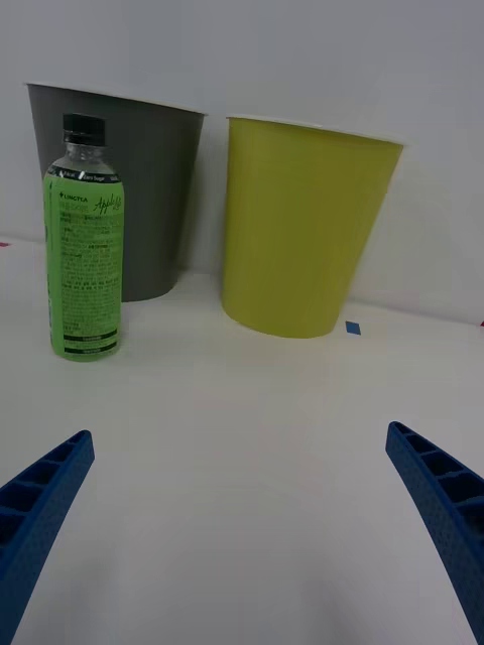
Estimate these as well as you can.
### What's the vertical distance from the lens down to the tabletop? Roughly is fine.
210 millimetres

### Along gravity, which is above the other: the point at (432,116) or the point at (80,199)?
The point at (432,116)

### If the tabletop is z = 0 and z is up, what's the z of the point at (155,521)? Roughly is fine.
0 millimetres

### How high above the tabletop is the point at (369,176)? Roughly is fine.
194 millimetres

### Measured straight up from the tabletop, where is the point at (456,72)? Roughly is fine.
323 millimetres

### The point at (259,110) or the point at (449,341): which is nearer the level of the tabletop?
The point at (449,341)

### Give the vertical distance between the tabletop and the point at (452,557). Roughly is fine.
125 millimetres

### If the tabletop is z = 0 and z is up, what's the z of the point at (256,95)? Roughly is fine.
261 millimetres

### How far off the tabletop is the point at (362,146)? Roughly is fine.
219 millimetres

